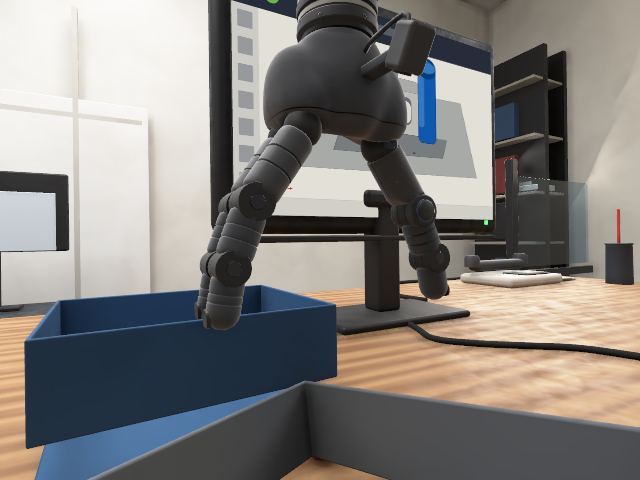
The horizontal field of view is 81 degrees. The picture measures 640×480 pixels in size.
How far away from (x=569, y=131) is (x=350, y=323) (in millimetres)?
2863

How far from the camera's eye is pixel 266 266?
2.317 metres

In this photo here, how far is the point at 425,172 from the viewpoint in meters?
0.783

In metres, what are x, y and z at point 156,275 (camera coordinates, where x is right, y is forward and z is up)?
(-0.891, 2.026, -0.193)

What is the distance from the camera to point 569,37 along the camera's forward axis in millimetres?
2689

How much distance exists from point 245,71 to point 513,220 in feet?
6.572

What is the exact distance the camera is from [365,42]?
0.824ft

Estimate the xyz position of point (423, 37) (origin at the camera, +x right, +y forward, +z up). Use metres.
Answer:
(0.056, 0.203, 0.110)

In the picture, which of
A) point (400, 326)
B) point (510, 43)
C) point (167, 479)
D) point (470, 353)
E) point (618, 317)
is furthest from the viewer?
point (510, 43)

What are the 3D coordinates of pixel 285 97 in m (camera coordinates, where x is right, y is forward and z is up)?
(-0.022, 0.233, 0.089)

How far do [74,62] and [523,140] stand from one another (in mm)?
2807

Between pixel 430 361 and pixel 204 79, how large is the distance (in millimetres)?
2151

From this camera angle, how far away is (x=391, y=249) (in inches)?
28.97

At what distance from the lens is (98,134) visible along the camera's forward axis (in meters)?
1.844

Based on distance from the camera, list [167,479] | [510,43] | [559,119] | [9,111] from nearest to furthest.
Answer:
[167,479], [9,111], [559,119], [510,43]

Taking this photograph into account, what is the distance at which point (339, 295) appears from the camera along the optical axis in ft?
3.483

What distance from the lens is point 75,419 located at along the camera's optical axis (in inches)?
9.14

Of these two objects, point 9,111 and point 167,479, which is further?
point 9,111

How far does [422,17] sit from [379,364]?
319.9 cm

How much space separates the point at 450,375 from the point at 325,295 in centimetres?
65.0

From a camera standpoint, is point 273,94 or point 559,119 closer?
point 273,94

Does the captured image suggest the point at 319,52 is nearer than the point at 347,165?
Yes

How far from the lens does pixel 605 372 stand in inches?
17.03
